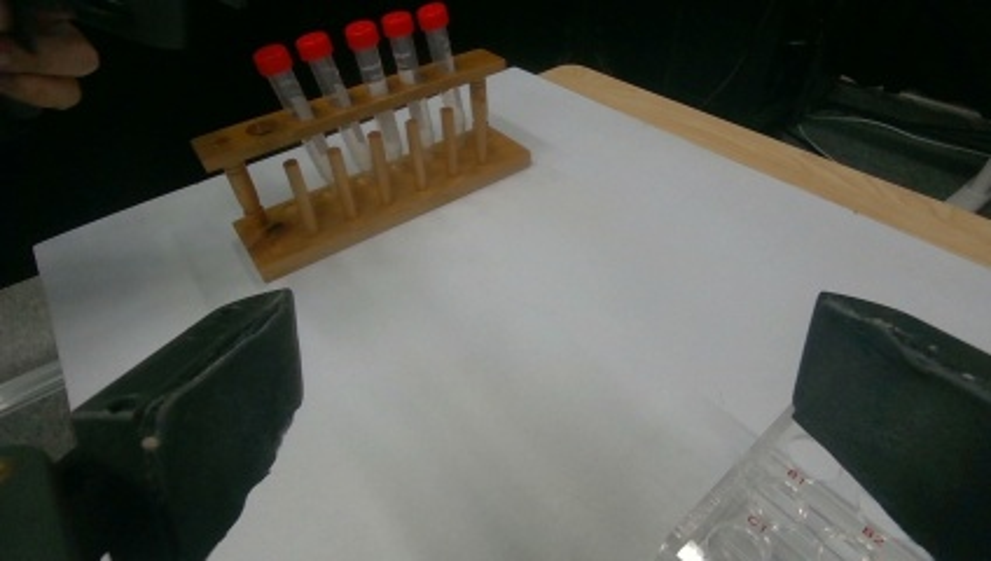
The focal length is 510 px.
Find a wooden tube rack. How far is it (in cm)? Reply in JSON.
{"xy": [290, 232], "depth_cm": 37.2}
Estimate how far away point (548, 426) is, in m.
0.266
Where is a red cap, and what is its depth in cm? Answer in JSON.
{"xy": [274, 59], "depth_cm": 30.9}
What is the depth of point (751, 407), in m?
0.268
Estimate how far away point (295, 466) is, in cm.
25.5
